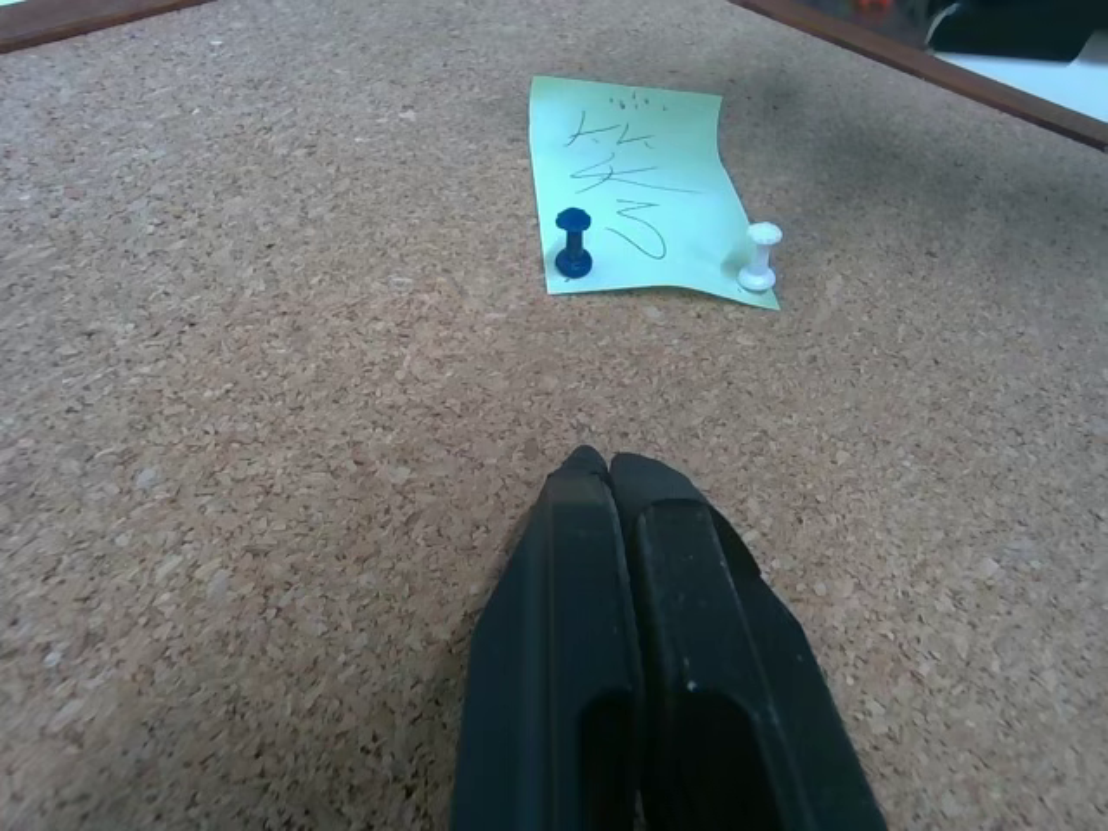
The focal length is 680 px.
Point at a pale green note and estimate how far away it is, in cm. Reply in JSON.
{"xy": [632, 184], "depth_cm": 16.4}
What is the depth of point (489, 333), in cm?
12.5
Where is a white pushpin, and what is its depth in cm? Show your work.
Position in the image: (759, 257)
Edges: (754, 291), (765, 222)
Size in pixels = sqrt((765 - 754)**2 + (291 - 222)**2) = 70 px
Physical size ~ 1.4 cm
Depth = focal length * physical size / size in pixels = 680 * 1.4 / 70 = 13.6 cm
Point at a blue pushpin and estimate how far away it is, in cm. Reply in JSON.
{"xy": [573, 243], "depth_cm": 13.3}
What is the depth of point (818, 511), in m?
0.11
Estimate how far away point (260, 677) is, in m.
0.08
